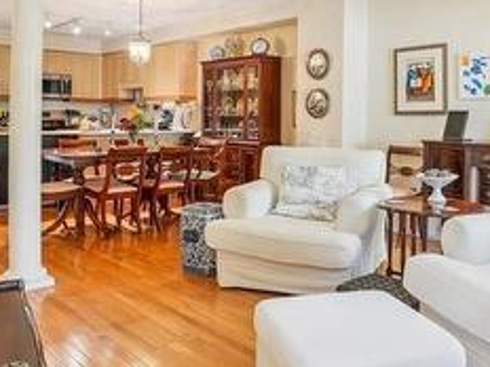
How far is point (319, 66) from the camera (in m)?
4.965
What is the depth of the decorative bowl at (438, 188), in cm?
303.9
